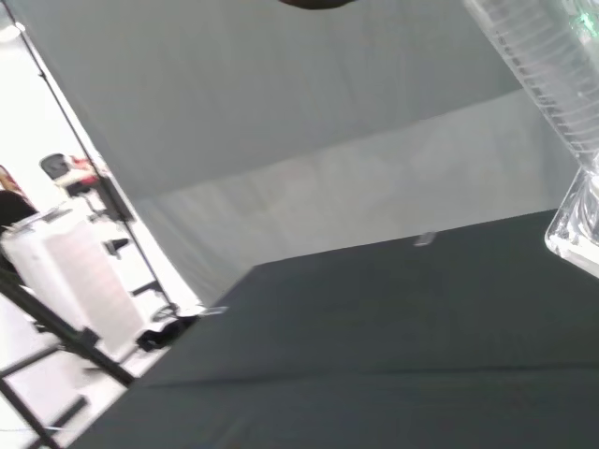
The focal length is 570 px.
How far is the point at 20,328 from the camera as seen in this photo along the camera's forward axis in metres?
2.306

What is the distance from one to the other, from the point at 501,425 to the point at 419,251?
1.259ft

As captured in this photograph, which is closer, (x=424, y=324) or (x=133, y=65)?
(x=424, y=324)

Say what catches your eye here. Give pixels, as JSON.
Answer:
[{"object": "cylinder", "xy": [562, 103]}]

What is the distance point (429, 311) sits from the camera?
653 mm

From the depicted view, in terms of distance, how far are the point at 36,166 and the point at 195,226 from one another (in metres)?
5.464

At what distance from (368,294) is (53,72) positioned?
7.101 ft

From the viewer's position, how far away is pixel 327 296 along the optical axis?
0.799 m

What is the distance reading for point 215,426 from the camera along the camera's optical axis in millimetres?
609

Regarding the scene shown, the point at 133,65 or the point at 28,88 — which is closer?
the point at 133,65

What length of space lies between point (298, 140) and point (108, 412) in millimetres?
1349

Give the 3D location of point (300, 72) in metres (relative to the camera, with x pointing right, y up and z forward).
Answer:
(-0.004, 0.487, 1.819)

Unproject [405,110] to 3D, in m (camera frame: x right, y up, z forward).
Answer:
(0.308, 0.341, 1.703)

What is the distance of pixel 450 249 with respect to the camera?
782 mm

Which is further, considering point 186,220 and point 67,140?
point 67,140

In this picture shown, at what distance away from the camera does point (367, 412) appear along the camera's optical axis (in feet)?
1.738

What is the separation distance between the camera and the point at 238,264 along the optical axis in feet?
8.022

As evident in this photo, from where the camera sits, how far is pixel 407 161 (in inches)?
70.21
